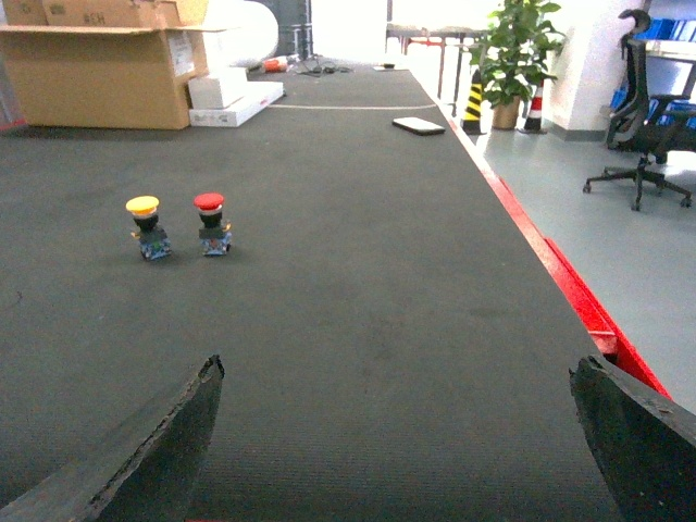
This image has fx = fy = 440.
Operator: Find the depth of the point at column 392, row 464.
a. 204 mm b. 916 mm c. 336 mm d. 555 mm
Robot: c
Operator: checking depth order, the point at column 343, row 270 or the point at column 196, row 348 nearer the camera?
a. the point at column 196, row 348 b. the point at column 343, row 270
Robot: a
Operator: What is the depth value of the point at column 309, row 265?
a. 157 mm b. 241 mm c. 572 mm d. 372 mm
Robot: c
